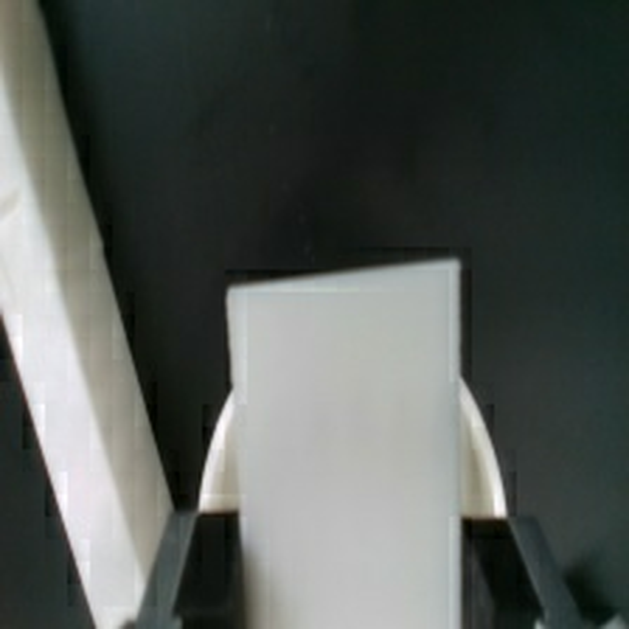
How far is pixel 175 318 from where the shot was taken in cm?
17.1

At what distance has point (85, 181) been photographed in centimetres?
16.7

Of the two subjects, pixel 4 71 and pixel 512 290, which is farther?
pixel 512 290

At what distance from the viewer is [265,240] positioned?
0.166 metres

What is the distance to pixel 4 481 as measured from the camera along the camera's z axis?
18.1 centimetres

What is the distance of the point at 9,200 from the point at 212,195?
2.46 inches

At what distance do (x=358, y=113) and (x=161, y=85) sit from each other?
0.235 feet

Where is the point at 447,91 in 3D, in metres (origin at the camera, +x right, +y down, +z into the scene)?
(0.046, -0.043, 0.157)

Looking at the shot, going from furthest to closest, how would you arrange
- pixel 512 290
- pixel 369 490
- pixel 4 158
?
pixel 512 290
pixel 4 158
pixel 369 490

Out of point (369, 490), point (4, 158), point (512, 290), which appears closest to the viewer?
point (369, 490)

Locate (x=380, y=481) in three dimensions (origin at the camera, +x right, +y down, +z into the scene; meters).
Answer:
(0.011, 0.018, 0.081)

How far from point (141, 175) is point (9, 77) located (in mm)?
43

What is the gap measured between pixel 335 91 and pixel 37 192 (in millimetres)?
99

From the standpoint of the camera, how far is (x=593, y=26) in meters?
0.153

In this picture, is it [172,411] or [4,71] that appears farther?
[172,411]

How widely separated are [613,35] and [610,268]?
46 millimetres

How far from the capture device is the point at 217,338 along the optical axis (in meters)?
0.171

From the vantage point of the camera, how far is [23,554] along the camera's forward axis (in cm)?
18.4

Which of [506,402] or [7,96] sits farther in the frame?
[506,402]

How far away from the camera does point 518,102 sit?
15.6cm

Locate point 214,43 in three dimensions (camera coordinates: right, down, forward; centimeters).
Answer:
(-3.7, -5.4, 15.9)

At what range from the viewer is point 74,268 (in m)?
0.150

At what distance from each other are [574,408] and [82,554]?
176 mm
